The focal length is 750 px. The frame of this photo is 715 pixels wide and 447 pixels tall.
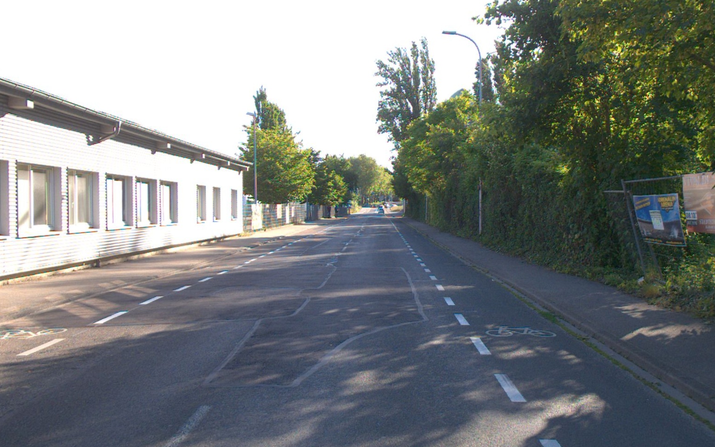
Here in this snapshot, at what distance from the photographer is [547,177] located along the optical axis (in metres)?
20.9

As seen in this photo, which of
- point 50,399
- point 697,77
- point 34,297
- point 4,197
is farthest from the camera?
point 4,197

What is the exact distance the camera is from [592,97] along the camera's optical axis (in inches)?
589

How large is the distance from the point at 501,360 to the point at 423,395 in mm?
1681

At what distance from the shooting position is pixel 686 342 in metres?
8.40

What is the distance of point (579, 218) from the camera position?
16991 mm

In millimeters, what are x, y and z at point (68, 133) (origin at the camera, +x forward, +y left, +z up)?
(18211, 6874, 2044)

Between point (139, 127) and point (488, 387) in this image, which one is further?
point (139, 127)

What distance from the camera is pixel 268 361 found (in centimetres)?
779

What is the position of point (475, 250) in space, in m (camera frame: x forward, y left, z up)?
(27.32, -4.32, -0.96)

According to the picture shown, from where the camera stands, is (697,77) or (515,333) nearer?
(515,333)

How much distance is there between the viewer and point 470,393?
21.5 ft

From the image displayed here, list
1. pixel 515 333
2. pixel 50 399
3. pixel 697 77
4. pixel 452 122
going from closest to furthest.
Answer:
pixel 50 399 → pixel 515 333 → pixel 697 77 → pixel 452 122

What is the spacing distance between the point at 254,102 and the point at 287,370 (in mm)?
69587

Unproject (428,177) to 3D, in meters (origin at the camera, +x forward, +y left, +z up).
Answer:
(52.98, -5.07, 3.10)

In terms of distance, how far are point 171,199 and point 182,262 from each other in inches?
187

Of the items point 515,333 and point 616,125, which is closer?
point 515,333

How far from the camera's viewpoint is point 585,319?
10.3m

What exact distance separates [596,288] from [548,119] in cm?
442

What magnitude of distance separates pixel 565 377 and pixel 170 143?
20.5m

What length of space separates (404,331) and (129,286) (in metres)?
8.66

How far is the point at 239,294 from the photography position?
45.8 feet

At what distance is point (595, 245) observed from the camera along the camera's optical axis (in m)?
16.3
